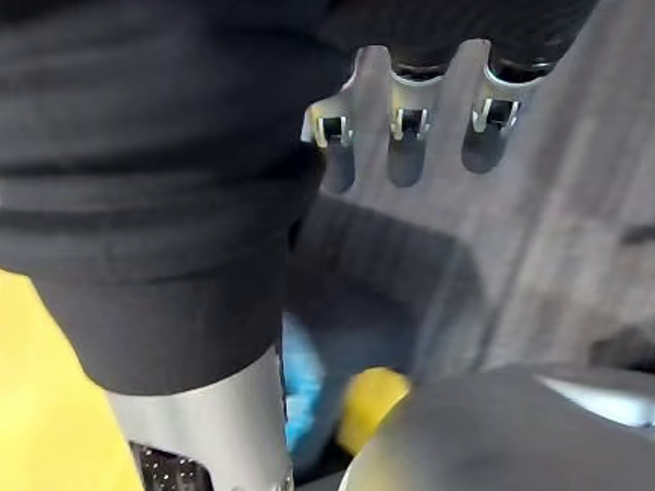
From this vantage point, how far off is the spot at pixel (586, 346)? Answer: 49.1 centimeters.
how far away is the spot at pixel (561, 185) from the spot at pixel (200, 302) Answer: 58.4 centimeters.
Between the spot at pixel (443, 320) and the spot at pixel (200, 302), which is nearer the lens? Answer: The spot at pixel (200, 302).
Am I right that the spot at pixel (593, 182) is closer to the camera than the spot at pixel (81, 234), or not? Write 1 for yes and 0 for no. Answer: 0
